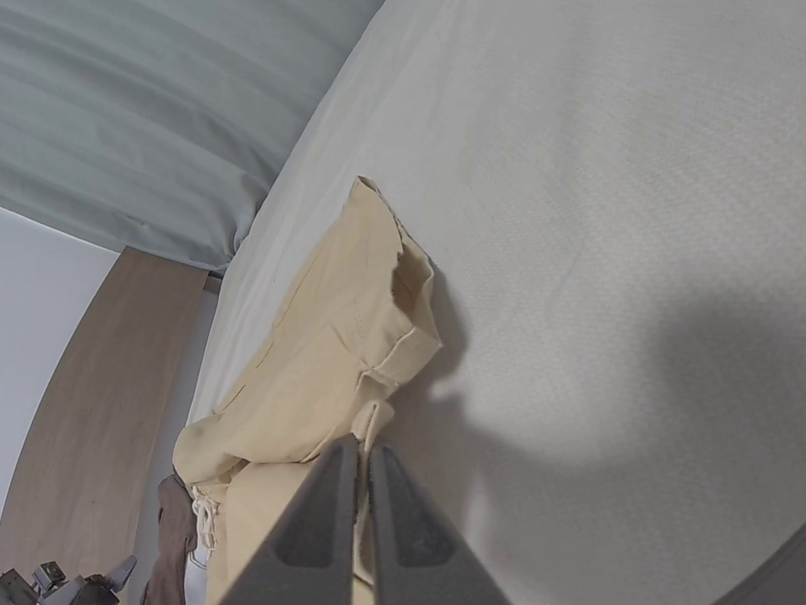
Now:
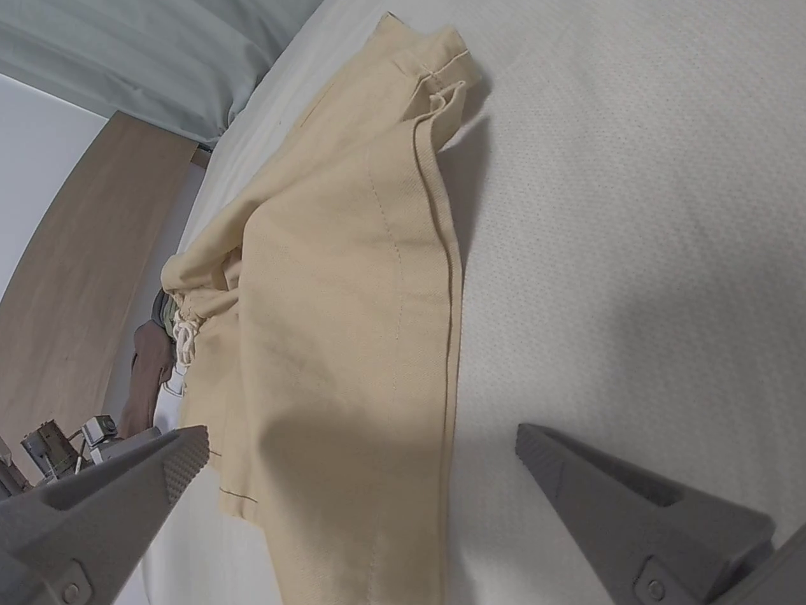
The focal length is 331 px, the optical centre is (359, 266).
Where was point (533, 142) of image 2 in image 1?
[523, 462]
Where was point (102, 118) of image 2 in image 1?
[113, 253]
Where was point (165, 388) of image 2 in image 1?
[192, 558]
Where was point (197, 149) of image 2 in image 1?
[207, 277]
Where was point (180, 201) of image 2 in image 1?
[195, 332]
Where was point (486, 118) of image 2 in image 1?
[471, 401]
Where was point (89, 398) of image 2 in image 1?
[119, 541]
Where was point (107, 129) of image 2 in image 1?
[118, 264]
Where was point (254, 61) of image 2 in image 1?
[251, 189]
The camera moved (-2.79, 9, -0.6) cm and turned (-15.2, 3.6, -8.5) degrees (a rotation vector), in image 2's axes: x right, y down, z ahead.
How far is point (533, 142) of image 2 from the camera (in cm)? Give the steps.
In image 1: (523, 462)
Lens distortion: too large to triangulate
Estimated depth ≈ 11.3 cm
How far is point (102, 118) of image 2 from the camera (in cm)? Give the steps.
In image 1: (113, 253)
Lens distortion: too large to triangulate
Estimated depth ≈ 110.5 cm
